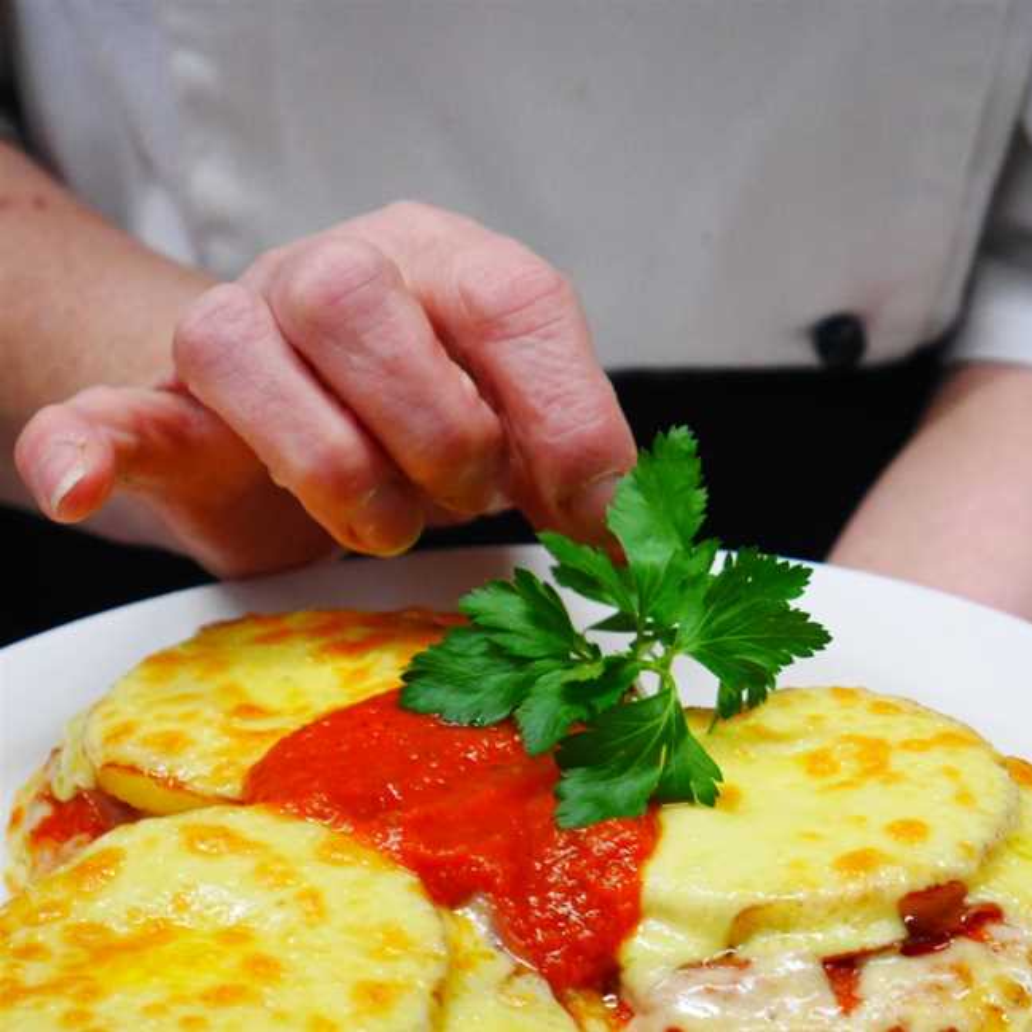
Estimate how far the parsley sprig near 612,685 lies from the point at 727,158 in the physical scene. Give it in cm. Round it.
19 cm
distance camera the parsley sprig
Give it in cm. Round it.
The parsley sprig sits about 41 cm away.
Compute the depth of the point at 629,504 in camera coordinates. Give it in cm. Round it.
Its depth is about 43 cm.
